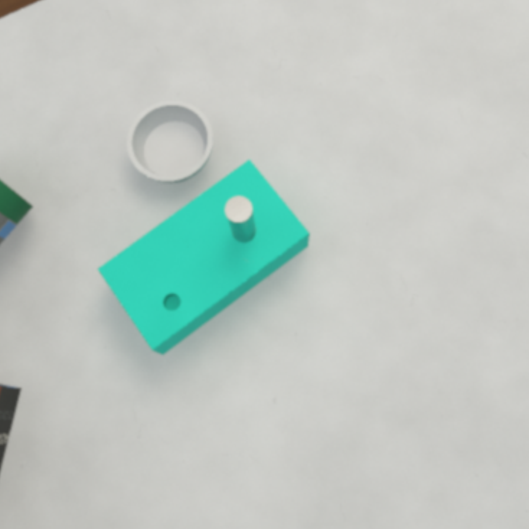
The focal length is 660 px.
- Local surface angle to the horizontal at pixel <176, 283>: 0°
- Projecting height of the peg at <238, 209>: 45 mm
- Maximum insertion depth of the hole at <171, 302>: 9 mm
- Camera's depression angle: 78°
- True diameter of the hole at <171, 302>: 10 mm
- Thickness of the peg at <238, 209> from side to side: 14 mm
